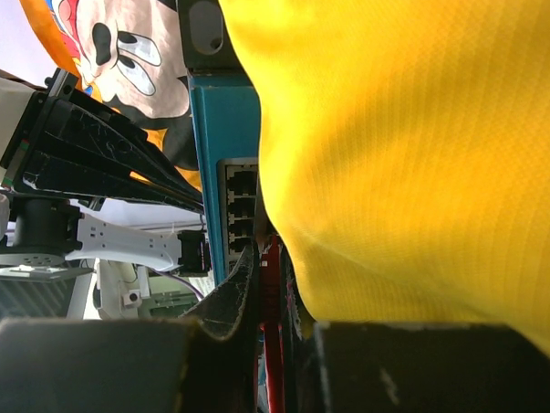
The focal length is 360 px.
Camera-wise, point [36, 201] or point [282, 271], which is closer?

Point [282, 271]

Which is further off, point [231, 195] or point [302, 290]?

Point [231, 195]

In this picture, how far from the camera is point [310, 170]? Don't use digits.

Seven centimetres

